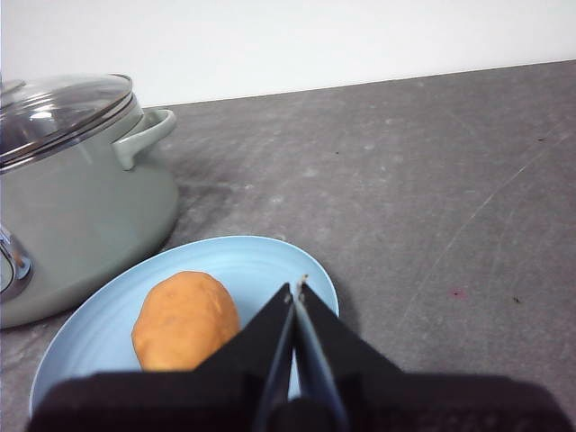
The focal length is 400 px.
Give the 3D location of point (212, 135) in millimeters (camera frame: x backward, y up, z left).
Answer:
(-657, 129, 133)

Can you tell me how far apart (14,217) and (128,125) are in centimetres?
11.0

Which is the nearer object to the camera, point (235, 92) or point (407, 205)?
point (407, 205)

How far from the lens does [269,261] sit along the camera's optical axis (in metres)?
0.337

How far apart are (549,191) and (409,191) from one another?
0.119 metres

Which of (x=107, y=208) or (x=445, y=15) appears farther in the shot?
(x=445, y=15)

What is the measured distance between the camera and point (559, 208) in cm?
33.6

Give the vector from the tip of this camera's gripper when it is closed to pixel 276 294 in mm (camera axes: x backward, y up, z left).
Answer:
(14, 2, 5)

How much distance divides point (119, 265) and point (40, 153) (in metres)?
0.107

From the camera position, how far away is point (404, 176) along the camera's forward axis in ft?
1.407

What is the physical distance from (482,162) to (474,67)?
32.9cm

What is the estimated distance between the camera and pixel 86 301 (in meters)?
0.312

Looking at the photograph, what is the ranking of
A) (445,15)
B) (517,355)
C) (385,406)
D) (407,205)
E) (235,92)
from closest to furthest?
(385,406)
(517,355)
(407,205)
(445,15)
(235,92)

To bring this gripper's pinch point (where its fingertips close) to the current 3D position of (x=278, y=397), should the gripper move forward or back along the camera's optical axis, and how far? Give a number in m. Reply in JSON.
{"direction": "back", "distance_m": 0.034}

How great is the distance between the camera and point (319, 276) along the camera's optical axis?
29.3cm

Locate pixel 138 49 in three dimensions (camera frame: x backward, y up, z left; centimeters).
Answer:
(-80.9, 32.7, 31.1)

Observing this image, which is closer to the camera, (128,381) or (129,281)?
(128,381)

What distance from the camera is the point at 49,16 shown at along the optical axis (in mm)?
802

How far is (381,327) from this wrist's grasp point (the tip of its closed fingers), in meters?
0.156

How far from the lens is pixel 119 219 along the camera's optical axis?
332mm

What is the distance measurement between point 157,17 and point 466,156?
2.041 feet

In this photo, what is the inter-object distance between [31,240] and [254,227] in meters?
0.187

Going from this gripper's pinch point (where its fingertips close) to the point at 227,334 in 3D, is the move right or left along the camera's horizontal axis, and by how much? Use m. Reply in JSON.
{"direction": "left", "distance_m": 0.039}

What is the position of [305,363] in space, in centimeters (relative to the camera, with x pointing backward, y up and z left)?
(-10.5, -3.8, -0.3)

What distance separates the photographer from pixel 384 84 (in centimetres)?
70.5

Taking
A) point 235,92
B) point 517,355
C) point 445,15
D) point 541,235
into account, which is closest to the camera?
point 517,355

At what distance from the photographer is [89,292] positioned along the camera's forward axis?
332 mm
